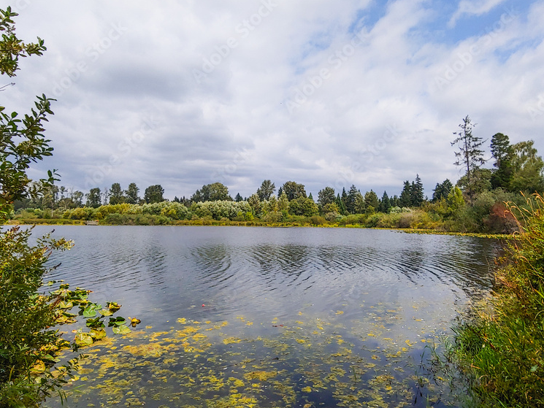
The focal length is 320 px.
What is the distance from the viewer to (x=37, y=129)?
3871 mm

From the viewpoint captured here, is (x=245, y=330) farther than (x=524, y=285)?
Yes

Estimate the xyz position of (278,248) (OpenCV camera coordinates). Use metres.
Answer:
(0.73, 4.80, 33.65)

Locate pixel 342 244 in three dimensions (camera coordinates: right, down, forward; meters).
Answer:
(8.58, 5.09, 38.71)

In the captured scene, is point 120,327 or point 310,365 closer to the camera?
point 310,365

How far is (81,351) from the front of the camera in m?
8.44

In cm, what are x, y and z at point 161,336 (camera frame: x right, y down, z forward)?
(-338, 406, 965)

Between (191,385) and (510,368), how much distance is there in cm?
585

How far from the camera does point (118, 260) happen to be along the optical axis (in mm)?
23873

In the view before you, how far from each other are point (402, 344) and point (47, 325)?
8.64m

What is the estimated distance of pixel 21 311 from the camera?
3.95 m

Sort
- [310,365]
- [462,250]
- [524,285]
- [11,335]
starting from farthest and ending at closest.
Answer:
[462,250] > [310,365] > [524,285] > [11,335]

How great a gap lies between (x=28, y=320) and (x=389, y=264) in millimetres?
23271

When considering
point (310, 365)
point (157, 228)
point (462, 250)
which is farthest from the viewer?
point (157, 228)

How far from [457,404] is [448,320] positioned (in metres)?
5.63

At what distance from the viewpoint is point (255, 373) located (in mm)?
7296

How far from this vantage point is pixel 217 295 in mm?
14792

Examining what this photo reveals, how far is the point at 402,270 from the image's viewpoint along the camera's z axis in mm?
21227

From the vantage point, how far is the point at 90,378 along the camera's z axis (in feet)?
22.8

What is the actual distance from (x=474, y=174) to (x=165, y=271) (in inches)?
2490

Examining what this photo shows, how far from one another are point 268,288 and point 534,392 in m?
12.8

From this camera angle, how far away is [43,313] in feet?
13.3
